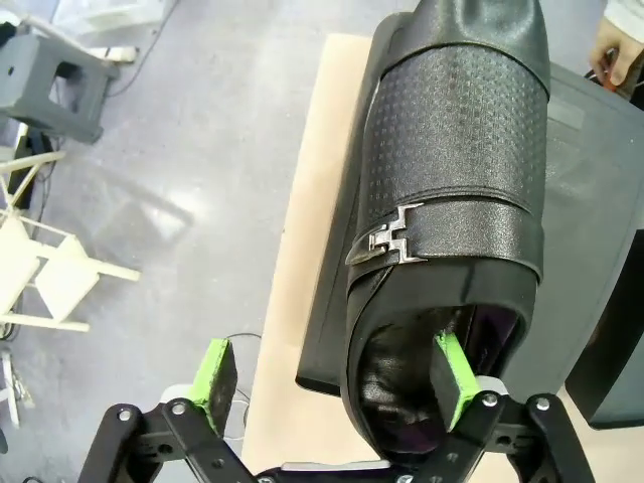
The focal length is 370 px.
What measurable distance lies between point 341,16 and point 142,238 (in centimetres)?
106.7

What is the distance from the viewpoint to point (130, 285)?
4.081 feet

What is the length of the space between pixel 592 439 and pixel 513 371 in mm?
235

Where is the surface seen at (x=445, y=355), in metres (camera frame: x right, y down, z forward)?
(0.044, 0.040, 0.121)

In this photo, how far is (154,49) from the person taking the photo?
1.169 m

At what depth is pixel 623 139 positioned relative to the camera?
17.0cm

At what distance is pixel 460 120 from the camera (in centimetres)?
13.4

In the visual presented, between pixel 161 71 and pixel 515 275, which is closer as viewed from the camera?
pixel 515 275

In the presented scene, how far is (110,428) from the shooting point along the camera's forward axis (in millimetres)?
81

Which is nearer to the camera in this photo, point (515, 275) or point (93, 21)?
point (515, 275)

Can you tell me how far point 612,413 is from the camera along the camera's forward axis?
23.2 centimetres

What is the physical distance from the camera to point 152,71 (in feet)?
3.856

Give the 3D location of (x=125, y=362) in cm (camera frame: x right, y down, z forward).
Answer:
(-79.0, 48.1, 127.5)

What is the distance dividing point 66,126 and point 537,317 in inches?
56.50

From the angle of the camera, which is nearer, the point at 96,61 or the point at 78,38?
the point at 96,61

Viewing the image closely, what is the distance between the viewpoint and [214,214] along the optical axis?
118.7cm

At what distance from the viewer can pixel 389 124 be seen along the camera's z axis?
15.4 cm

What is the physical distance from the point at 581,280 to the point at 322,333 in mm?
182

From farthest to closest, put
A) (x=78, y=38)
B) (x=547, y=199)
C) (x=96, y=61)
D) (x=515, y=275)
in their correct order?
(x=78, y=38) → (x=96, y=61) → (x=547, y=199) → (x=515, y=275)

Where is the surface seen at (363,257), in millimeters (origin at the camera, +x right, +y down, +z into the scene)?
(18, 6, 151)

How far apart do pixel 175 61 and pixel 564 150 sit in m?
1.351

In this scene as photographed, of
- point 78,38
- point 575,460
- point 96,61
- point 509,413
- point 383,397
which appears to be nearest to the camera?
point 575,460

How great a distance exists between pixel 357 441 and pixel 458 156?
0.292m
